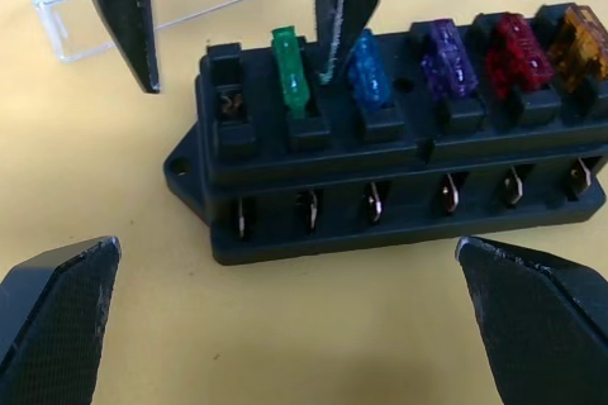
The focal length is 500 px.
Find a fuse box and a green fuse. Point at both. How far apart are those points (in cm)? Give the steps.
Fuse box: at (454, 132), depth ≈ 11.1 cm
Green fuse: at (285, 43), depth ≈ 11.7 cm
Gap in the image plane ≈ 4.3 cm
Depth gap = 11.7 - 11.1 = 0.6 cm
Distance = sqrt(gap in the image plane^2 + depth gap^2) = sqrt(4.3^2 + 0.6^2) = 4.3 cm
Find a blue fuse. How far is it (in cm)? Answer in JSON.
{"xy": [370, 82], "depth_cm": 11.0}
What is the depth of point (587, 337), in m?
0.064
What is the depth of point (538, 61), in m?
0.110
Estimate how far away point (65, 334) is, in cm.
7.3
